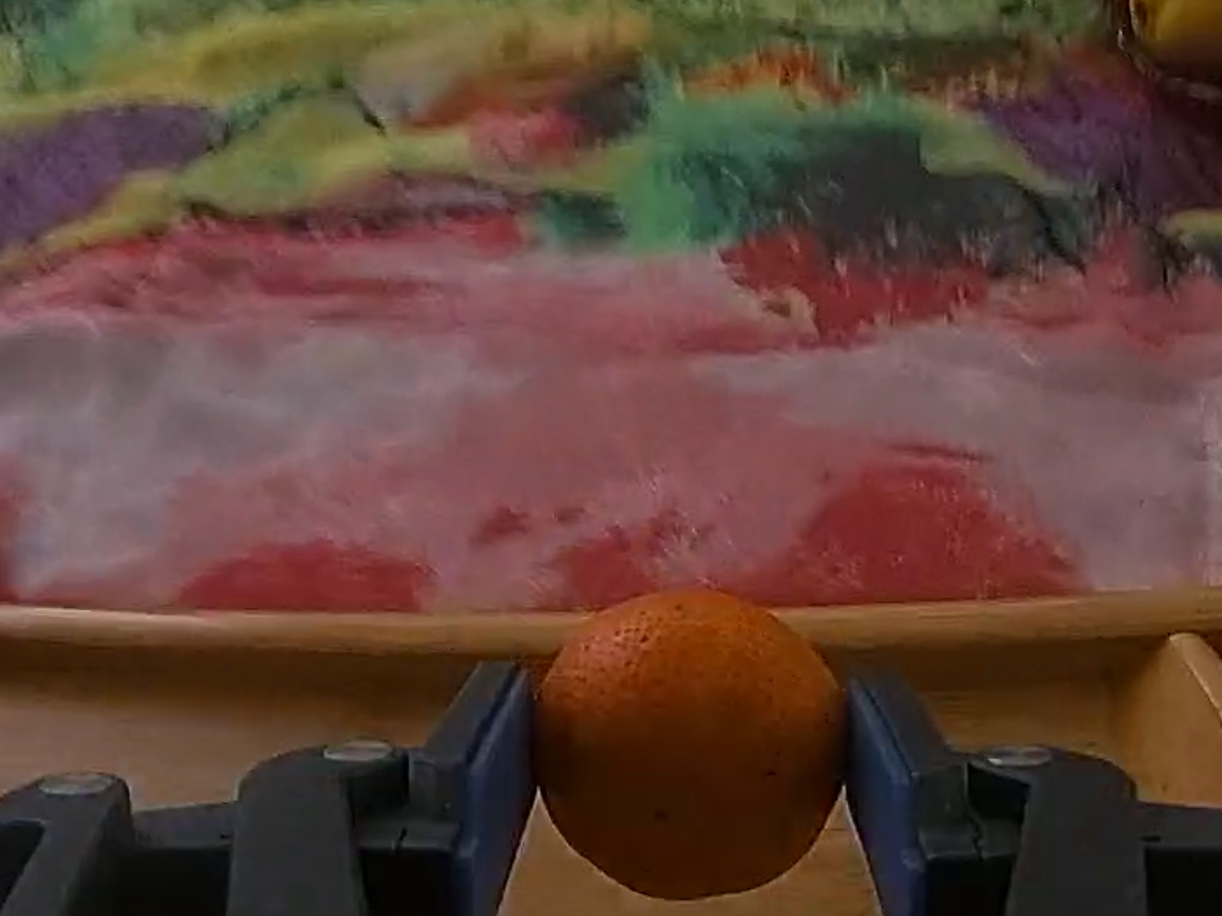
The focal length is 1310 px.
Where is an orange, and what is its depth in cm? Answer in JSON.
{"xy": [691, 742], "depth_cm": 12.5}
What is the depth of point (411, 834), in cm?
9.3
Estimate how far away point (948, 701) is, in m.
0.28
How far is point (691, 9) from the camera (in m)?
0.53
